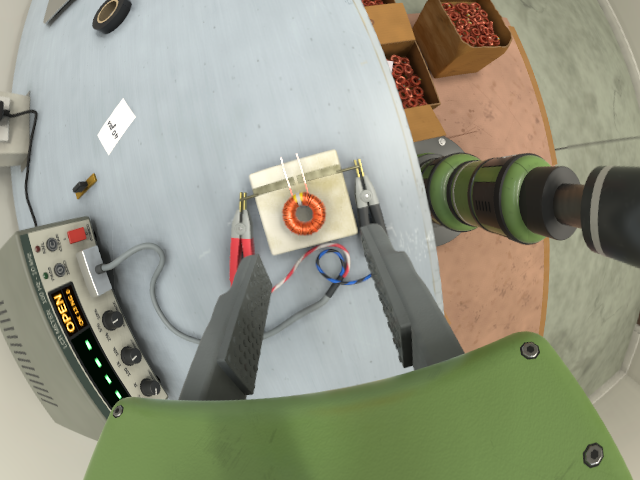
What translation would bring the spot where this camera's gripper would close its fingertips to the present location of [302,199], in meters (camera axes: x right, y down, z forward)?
(-0.010, -0.037, 0.060)

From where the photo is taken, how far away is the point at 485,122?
840 millimetres

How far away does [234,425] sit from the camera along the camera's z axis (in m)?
0.040

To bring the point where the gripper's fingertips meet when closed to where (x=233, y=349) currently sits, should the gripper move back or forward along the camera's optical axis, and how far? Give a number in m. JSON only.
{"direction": "back", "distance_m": 0.065}

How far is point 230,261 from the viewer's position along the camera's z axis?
24.3 centimetres

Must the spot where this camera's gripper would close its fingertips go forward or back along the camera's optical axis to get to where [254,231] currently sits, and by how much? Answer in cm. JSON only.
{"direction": "forward", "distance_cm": 10.2}

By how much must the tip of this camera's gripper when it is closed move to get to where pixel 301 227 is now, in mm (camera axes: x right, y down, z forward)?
(-11, -16, 66)

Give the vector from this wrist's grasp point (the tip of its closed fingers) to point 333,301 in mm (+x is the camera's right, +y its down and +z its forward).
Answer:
(17, 56, 114)

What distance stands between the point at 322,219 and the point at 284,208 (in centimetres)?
3.2

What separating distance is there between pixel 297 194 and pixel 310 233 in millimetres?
33

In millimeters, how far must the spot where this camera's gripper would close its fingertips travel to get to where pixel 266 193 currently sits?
103

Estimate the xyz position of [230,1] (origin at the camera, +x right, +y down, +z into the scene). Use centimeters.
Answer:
(-10.0, -26.6, 19.7)

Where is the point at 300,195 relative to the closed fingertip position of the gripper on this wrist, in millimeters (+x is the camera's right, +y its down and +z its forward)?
(-12, -41, 61)

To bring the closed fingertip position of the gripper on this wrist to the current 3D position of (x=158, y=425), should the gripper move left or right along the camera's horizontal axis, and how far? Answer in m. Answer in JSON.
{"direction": "left", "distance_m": 0.032}

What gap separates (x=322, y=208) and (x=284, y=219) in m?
0.032

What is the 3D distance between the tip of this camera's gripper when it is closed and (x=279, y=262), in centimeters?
11.4

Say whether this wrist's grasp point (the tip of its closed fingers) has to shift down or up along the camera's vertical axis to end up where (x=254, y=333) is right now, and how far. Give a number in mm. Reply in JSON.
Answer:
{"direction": "down", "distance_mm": 32}

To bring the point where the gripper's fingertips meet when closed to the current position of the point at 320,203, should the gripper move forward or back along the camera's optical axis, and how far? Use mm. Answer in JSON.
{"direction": "forward", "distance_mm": 64}

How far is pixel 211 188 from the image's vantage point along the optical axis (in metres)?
0.241

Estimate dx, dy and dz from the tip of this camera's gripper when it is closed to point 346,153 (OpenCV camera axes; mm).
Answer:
(28, -84, 85)
